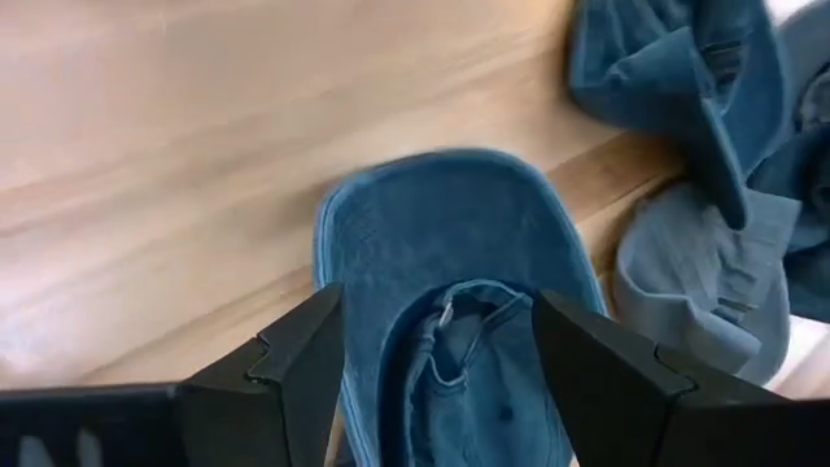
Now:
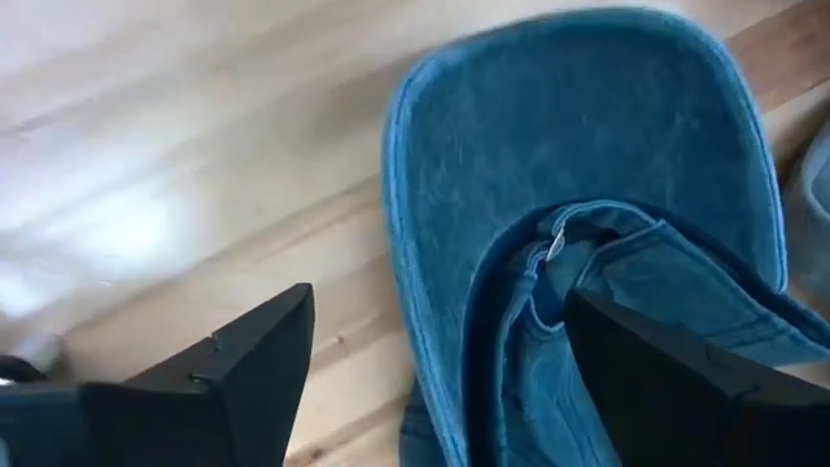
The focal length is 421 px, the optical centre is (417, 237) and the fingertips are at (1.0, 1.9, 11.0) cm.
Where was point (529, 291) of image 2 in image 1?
[429, 351]
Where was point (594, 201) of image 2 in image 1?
[473, 281]
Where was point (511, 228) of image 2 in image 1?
[413, 304]
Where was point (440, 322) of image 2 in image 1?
[359, 381]
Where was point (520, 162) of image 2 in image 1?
[417, 253]
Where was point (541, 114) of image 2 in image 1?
[427, 220]
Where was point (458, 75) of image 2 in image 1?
[367, 193]
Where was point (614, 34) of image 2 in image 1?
[474, 165]
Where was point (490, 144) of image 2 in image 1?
[394, 240]
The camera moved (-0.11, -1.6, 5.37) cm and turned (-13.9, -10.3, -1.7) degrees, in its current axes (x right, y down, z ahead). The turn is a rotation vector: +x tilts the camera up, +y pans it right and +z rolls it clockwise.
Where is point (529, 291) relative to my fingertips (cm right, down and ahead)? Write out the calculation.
Same point in image 1: (429, 351)
Lens distortion: small
Without the rotation = (429, 351) rotated by (13.9, 10.3, 1.7) degrees = (503, 249)
Shift in y = 249 − 291 = -42 px
Pixels from centre = 249 − 237 = 12 px
Depth = (focal length × move down − pixels from centre × move ahead) ÷ shift = (421 × (-1.6) − 12 × 5.37) ÷ (-42) = (-673.6 − 64.44) ÷ (-42) = -738.04 ÷ (-42) = 17.6 cm
Right of the camera = (x − centre x) × depth ÷ focal length = (529 − 417) × 17.6 ÷ 421 = 4.7 cm
Down from the camera = (y − centre y) × depth ÷ focal length = (291 − 237) × 17.6 ÷ 421 = 2.3 cm
Offset = (right, down, depth) − fingertips = (4.7, 2.3, 17.6) − (1.0, 1.9, 11.0) = (3.7, 0.4, 6.6) cm
Between the fingers? no
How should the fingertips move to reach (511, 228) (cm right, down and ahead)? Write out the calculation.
Same point in image 1: (413, 304)
Lens distortion: small
Without the rotation = (413, 304) rotated by (13.9, 10.3, 1.7) degrees = (489, 202)
Shift in y = 202 − 228 = -26 px
Pixels from centre = 202 − 237 = -35 px
Depth = (focal length × move down − pixels from centre × move ahead) ÷ shift = (421 × (-1.6) − (-35) × 5.37) ÷ (-26) = (-673.6 − (-187.95)) ÷ (-26) = -485.65 ÷ (-26) = 18.7 cm
Right of the camera = (x − centre x) × depth ÷ focal length = (511 − 417) × 18.7 ÷ 421 = 4.2 cm
Down from the camera = (y − centre y) × depth ÷ focal length = (228 − 237) × 18.7 ÷ 421 = -0.4 cm
Offset = (right, down, depth) − fingertips = (4.2, -0.4, 18.7) − (1.0, 1.9, 11.0) = (3.2, -2.3, 7.7) cm
Between the fingers? no
